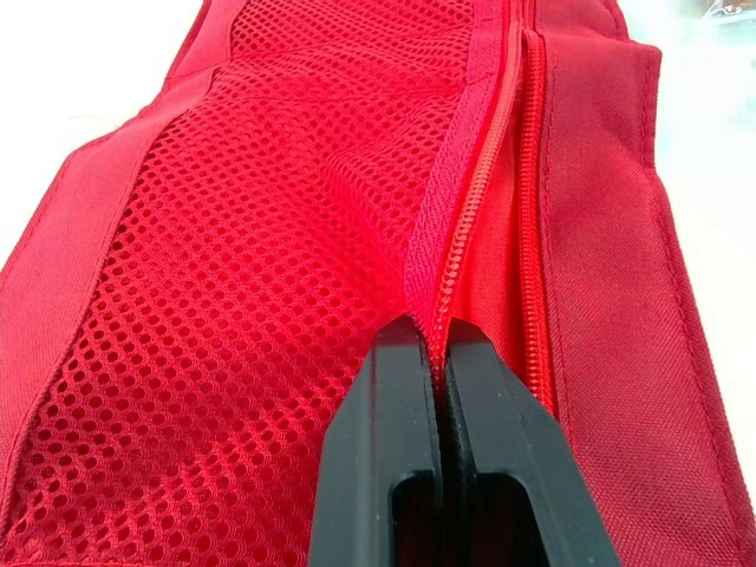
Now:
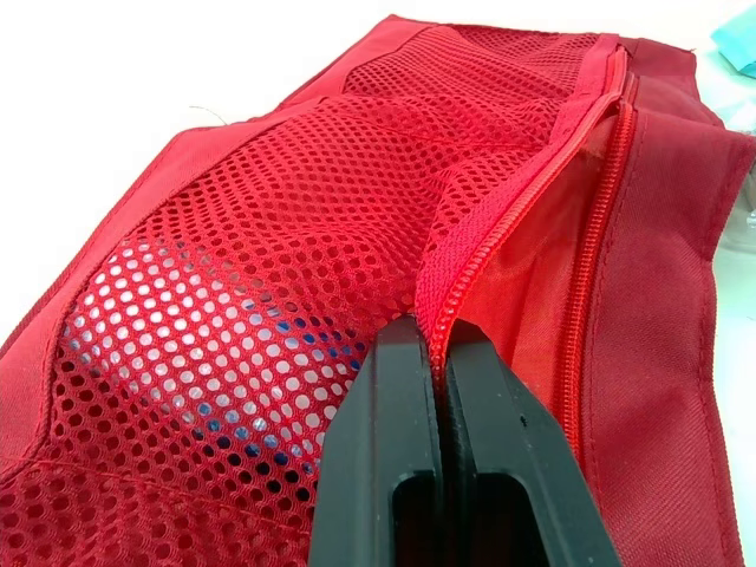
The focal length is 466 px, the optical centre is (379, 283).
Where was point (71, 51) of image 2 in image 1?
out of view
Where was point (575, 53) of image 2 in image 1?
out of view
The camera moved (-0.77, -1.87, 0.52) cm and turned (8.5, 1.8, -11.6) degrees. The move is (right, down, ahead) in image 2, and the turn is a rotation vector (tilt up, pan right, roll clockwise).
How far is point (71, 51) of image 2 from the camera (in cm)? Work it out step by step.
In image 1: out of view, so can't triangulate
Depth by eye ≈ 22.0 cm
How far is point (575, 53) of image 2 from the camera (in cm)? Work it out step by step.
In image 1: out of view, so can't triangulate
Depth by eye ≈ 20.3 cm
